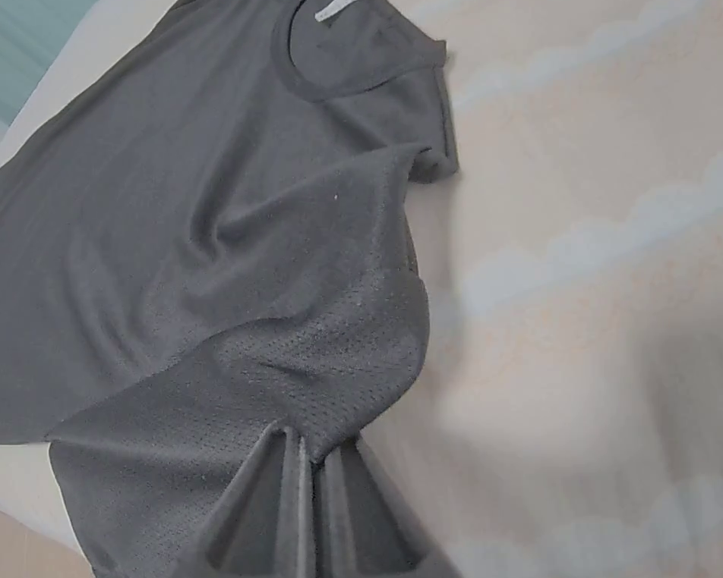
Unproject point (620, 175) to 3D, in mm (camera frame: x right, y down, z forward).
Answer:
(83, -32, 111)

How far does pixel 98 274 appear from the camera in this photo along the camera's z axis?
194mm

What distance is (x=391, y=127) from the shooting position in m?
0.142

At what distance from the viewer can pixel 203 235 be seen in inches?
6.37

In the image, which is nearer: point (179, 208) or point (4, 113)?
point (179, 208)

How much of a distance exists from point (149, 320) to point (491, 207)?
14.7 cm

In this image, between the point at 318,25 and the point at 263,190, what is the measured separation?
0.124 metres

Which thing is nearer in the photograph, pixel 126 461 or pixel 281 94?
pixel 126 461

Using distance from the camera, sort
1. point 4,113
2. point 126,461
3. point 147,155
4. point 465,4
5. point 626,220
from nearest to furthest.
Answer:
1. point 626,220
2. point 126,461
3. point 465,4
4. point 147,155
5. point 4,113

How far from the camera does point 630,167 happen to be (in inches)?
4.34

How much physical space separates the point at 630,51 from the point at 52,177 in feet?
1.464

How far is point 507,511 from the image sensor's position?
97mm

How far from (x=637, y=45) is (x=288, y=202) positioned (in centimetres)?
15.1

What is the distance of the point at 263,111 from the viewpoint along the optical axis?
179mm

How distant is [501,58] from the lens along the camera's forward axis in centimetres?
14.3

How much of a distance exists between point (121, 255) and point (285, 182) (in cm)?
10.9

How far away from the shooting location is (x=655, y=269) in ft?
0.326

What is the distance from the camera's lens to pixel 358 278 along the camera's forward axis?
113 millimetres

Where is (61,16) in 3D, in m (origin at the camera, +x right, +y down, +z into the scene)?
(-1.398, -1.246, 1.221)

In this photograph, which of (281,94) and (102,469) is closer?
(102,469)

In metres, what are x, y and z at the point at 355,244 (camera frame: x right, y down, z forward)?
(-0.002, -0.013, 0.119)

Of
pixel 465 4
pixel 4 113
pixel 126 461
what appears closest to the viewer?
pixel 126 461

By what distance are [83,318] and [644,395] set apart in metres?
0.244
